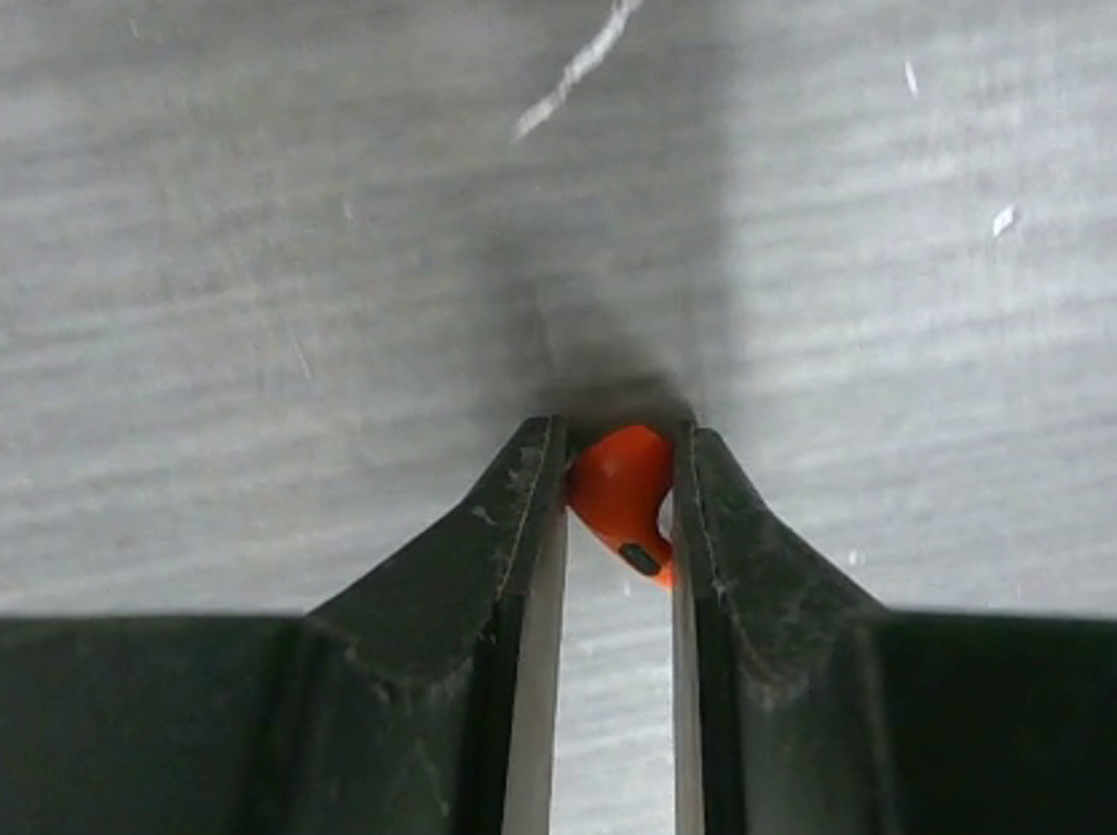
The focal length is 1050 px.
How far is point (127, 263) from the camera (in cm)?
13.5
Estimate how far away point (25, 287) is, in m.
0.135
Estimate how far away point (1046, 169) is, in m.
0.140
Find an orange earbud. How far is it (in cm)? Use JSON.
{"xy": [620, 477], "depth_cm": 14.4}
